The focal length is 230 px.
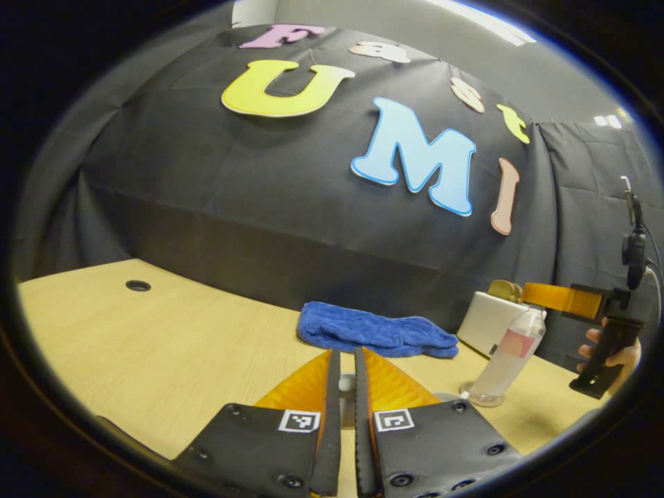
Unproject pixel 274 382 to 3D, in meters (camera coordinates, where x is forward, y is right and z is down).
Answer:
(0.221, -0.075, 0.187)

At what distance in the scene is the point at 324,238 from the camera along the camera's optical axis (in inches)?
20.53

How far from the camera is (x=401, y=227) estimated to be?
545mm

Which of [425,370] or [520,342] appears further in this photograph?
[425,370]

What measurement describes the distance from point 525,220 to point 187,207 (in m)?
1.127

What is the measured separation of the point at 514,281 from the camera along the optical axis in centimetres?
61.8

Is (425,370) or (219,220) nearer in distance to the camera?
(425,370)

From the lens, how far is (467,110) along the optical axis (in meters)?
0.576

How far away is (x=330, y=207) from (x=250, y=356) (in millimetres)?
398

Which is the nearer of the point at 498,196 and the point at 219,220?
the point at 219,220

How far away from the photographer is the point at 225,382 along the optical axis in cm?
19.0

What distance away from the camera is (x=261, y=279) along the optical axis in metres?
0.515

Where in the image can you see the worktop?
(163, 346)

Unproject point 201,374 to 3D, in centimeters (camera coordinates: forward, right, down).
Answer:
(18.6, -15.7, 16.4)

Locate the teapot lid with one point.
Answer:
[347, 382]

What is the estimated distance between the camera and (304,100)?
1.549ft

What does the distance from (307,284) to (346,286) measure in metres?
0.098

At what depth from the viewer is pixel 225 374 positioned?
0.205 metres

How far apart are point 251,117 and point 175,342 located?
58.8 centimetres
